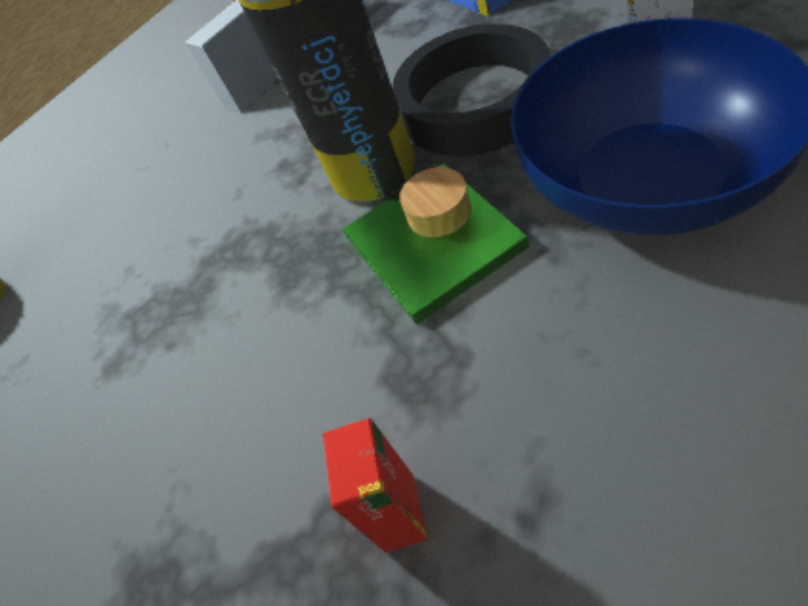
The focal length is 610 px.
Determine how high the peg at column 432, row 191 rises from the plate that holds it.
1.6 centimetres.
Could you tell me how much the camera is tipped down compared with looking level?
52 deg.
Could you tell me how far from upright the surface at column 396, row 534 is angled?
0 deg.
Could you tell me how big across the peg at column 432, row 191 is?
3.5 centimetres.
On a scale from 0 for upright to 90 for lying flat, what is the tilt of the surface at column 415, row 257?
90 deg.
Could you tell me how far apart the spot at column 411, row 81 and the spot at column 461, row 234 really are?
12.7 centimetres.
